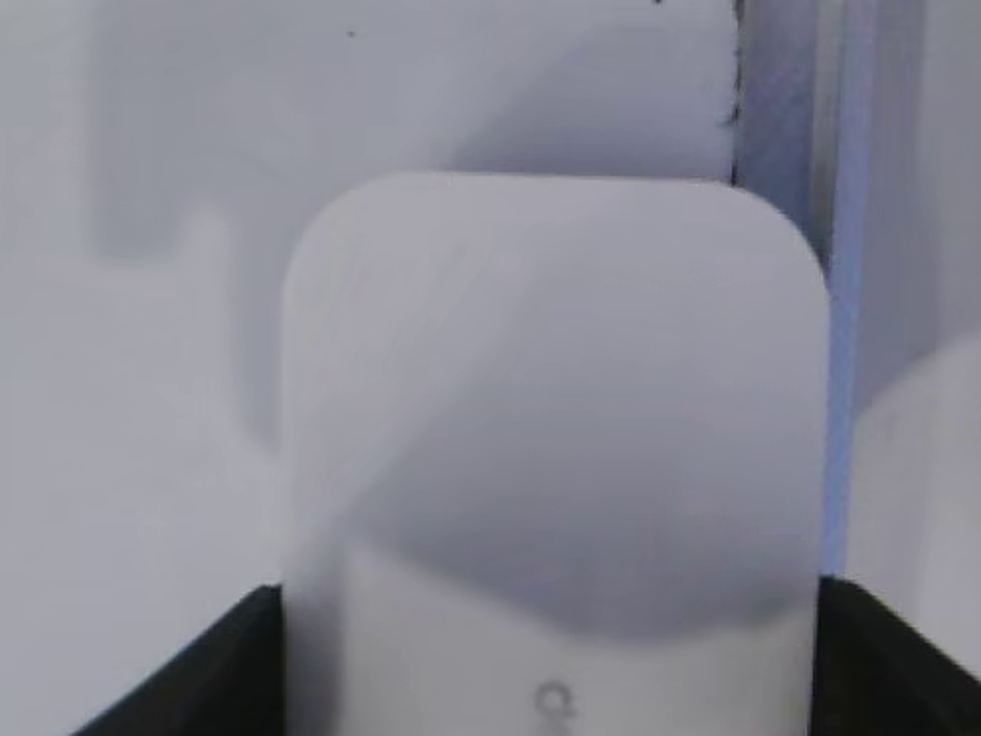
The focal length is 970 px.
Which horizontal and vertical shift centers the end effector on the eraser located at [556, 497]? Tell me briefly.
Just 0cm right and 2cm up.

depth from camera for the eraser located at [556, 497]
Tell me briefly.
11cm.

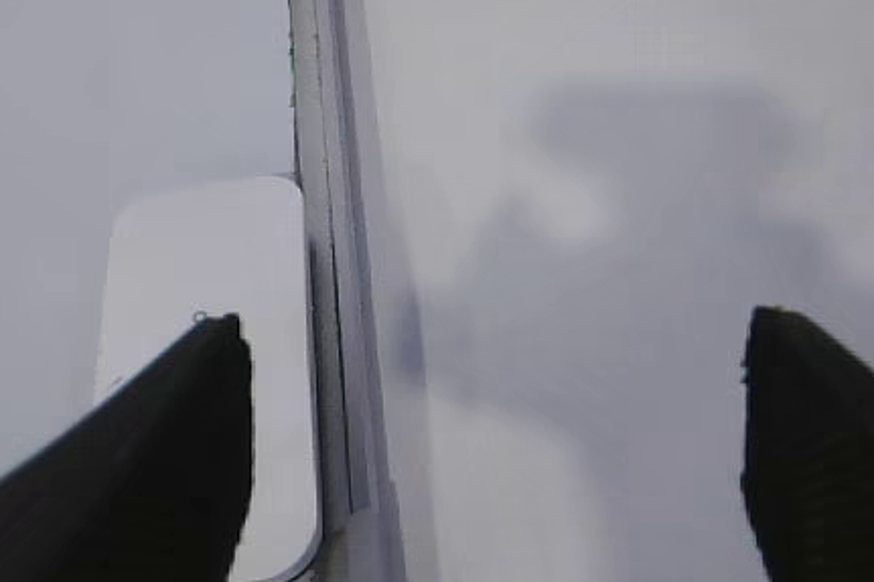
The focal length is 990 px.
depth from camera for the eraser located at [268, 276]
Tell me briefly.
31cm.

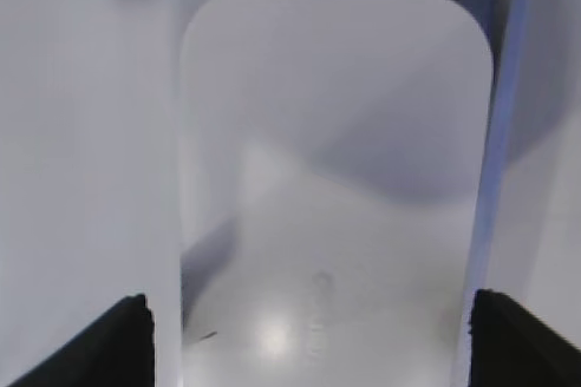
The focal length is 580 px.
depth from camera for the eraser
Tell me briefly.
12cm.

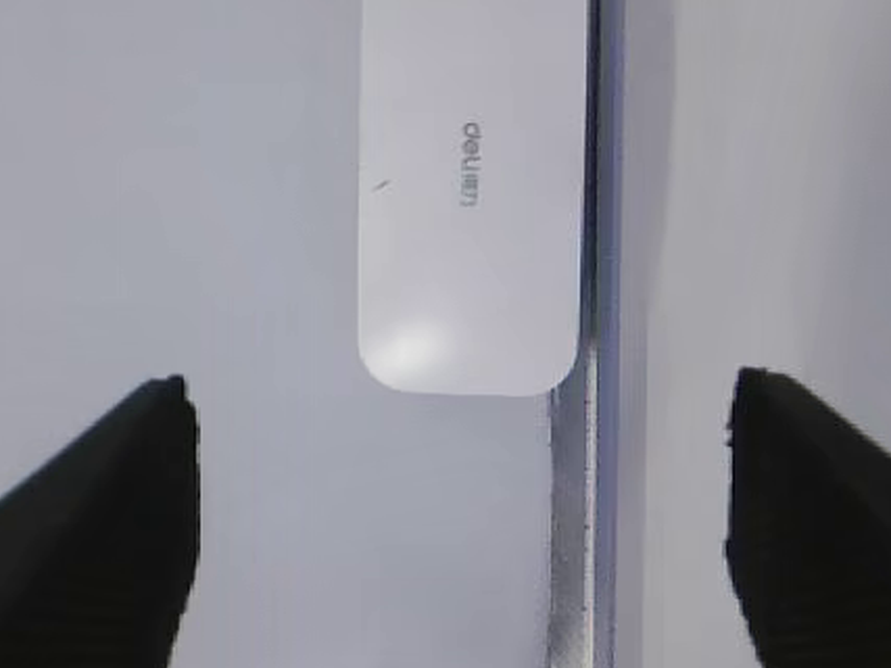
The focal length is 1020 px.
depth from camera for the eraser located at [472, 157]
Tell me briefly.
28cm.

